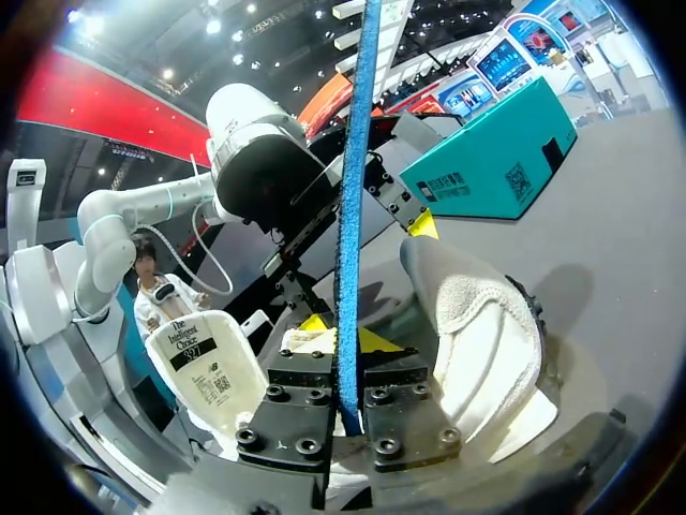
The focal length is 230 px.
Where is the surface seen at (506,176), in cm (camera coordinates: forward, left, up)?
(23.9, -21.2, 9.4)

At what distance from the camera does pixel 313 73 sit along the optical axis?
15.301 feet

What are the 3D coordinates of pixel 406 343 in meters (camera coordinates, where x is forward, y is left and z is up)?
(0.229, -0.065, -0.107)

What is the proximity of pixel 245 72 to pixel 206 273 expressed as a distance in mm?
4474

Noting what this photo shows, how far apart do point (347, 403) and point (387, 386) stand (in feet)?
0.05

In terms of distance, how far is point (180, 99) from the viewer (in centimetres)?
320.4

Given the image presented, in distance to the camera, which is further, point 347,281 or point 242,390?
point 242,390

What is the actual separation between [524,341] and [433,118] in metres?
3.04

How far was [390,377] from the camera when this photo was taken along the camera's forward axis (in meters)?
0.07

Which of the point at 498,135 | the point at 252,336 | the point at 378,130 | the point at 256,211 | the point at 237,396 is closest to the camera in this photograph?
the point at 237,396

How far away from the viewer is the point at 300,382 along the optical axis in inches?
2.80

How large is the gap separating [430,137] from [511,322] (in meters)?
0.74

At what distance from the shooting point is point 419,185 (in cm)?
50.4

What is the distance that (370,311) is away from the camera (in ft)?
1.20

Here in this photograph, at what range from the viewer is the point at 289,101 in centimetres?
510.4

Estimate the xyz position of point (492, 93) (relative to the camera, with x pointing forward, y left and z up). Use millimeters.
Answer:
(4603, -4334, 4574)

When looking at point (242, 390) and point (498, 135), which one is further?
point (498, 135)

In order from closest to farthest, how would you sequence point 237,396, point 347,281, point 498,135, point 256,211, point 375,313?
point 347,281
point 237,396
point 256,211
point 498,135
point 375,313

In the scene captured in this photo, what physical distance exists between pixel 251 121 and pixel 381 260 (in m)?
0.47

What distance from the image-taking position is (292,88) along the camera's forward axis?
4779 mm

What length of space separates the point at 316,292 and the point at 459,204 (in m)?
0.56

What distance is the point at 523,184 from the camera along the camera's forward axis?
0.789 feet

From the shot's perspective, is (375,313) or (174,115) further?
(174,115)
